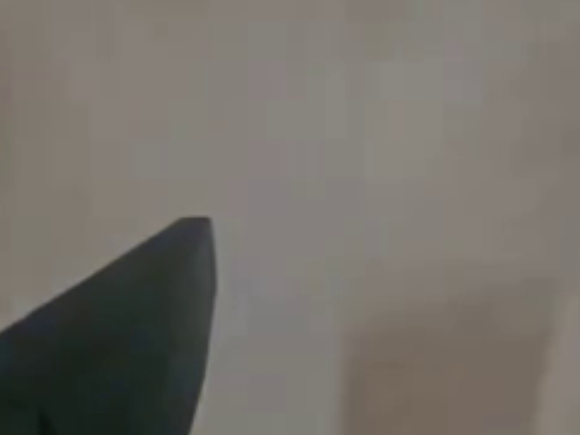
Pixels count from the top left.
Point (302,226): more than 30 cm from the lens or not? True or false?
False.
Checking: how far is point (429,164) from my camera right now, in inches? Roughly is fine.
Approximately 6 in.
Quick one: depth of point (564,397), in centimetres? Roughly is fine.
Approximately 17 cm.
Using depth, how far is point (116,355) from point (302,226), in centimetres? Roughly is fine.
Approximately 8 cm.
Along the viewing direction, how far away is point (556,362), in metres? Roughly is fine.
Approximately 0.17 m.
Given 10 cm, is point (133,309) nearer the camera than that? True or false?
True.
